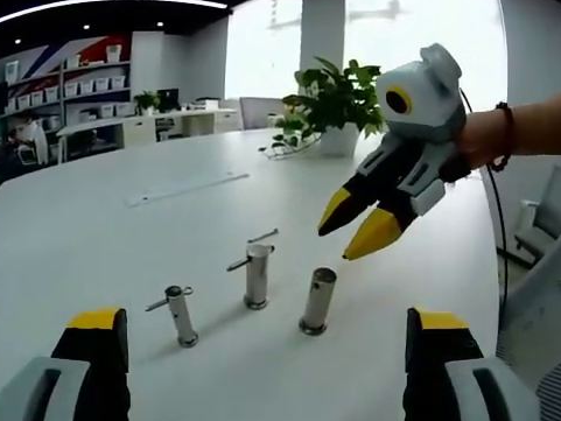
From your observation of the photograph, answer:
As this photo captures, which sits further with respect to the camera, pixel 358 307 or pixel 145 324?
pixel 358 307

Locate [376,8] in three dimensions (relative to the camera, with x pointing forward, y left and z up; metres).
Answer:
(1.850, -1.093, 2.144)

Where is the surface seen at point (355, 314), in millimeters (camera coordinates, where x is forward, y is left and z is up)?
(228, -77, -105)

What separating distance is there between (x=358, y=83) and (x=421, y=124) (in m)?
0.700

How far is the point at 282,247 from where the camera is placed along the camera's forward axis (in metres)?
0.328

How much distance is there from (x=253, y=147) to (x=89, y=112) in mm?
4747

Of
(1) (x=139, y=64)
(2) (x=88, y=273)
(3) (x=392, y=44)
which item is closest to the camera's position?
(2) (x=88, y=273)

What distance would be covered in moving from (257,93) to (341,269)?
3.863 meters

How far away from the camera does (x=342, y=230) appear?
38.1 cm

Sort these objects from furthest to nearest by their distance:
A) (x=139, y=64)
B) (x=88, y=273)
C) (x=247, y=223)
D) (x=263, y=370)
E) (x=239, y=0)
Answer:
(x=139, y=64) → (x=239, y=0) → (x=247, y=223) → (x=88, y=273) → (x=263, y=370)

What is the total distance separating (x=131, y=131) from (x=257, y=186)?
8.703ft

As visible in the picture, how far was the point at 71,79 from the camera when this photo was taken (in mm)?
3025

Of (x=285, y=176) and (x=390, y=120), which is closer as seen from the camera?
(x=390, y=120)

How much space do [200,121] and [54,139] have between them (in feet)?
10.007

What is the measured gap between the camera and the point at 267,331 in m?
0.204

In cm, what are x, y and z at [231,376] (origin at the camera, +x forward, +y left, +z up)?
(15.9, 3.5, -13.0)

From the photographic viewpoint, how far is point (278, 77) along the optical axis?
10.571 ft

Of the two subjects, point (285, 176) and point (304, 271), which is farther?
point (285, 176)

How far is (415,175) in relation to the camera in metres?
0.180

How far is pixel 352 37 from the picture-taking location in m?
2.183

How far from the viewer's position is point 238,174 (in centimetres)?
59.7

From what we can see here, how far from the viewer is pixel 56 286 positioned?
193 mm

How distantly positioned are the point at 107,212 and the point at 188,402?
0.369 m
